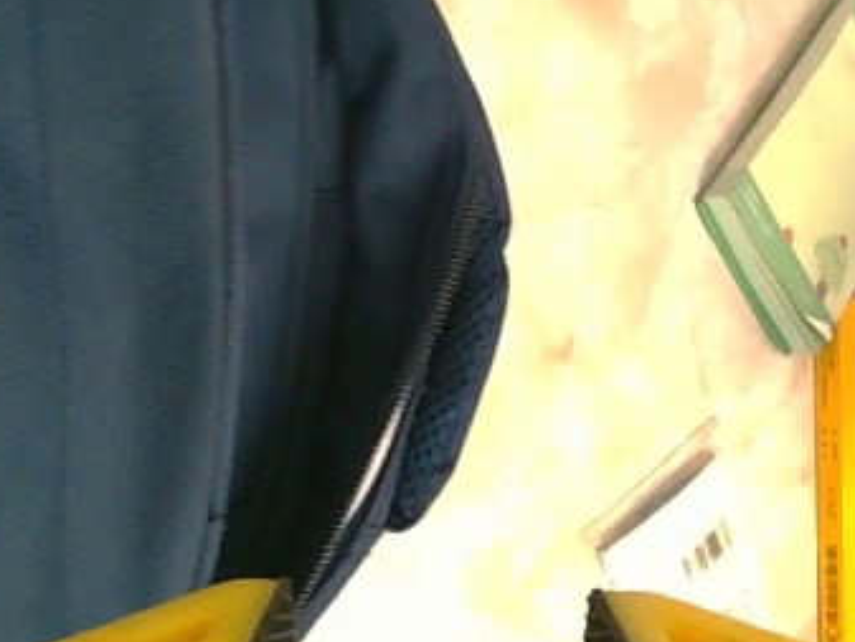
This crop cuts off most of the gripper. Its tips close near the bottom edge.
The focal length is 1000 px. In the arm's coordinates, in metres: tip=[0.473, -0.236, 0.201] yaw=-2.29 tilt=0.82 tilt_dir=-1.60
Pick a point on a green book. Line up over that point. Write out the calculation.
Green book: at (820, 145)
Where the gripper would land: (50, 475)
Gap right in the image ≈ 0.338 m
Gap up in the image ≈ 0.099 m
Image right, in the arm's axes = (cos(yaw), sin(yaw)) = (cos(-2.29), sin(-2.29)) = (-0.659, -0.752)
Image up, in the arm's axes = (-sin(yaw), cos(yaw)) = (0.752, -0.659)
Move = gap right × image right + gap up × image up = 0.338 × (-0.659, -0.752) + 0.099 × (0.752, -0.659) = (-0.148, -0.319) m
Target = tip + move = (0.473, -0.236) + (-0.148, -0.319) = (0.325, -0.555) m
Distance to move = √((-0.148)² + (-0.319)²) = 0.352 m
Lined up already (within 0.02 m)? 0.352 ≥ 0.02, so no
